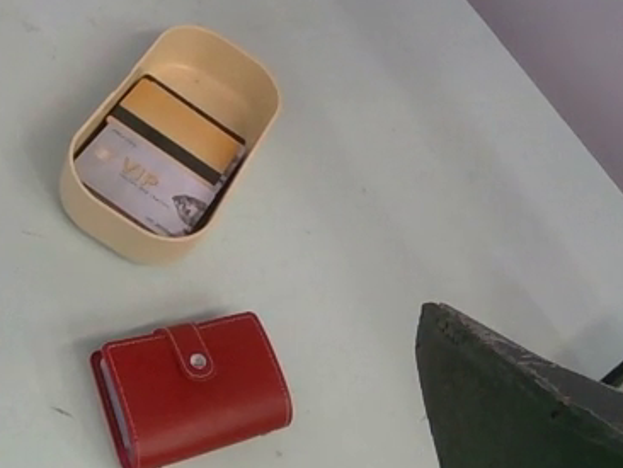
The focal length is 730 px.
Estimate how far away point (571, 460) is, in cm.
8.6
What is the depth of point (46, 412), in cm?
40.3
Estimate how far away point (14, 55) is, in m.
0.517
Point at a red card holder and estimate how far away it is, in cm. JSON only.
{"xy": [188, 378], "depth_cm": 41.2}
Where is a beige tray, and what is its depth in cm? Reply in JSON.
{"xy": [193, 60], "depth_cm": 56.0}
